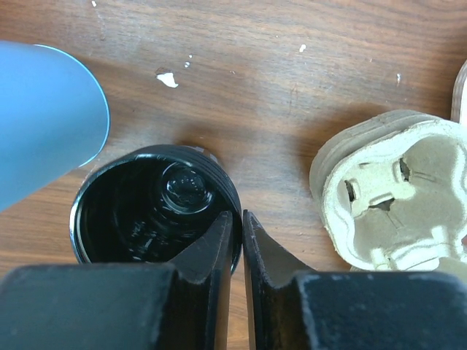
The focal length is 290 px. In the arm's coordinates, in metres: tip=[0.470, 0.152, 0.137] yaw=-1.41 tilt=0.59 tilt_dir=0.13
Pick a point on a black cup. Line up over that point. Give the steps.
Black cup: at (132, 211)
Where the gripper would land: (236, 213)
Gap right in the picture ~ -0.069 m
Gap up in the picture ~ -0.015 m
Picture right, in the arm's axes = (cos(yaw), sin(yaw)) = (cos(-1.41), sin(-1.41)) = (0.160, -0.987)
Picture up, in the arm's axes = (-sin(yaw), cos(yaw)) = (0.987, 0.160)
Move = gap right * picture right + gap up * picture up = -0.069 * (0.160, -0.987) + (-0.015) * (0.987, 0.160) = (-0.026, 0.066) m
Target = tip + move = (0.470, 0.152) + (-0.026, 0.066) = (0.444, 0.218) m
Distance to move = sqrt((-0.026)**2 + 0.066**2) = 0.071 m
Already lined up (within 0.02 m)? 0.071 >= 0.02, so no
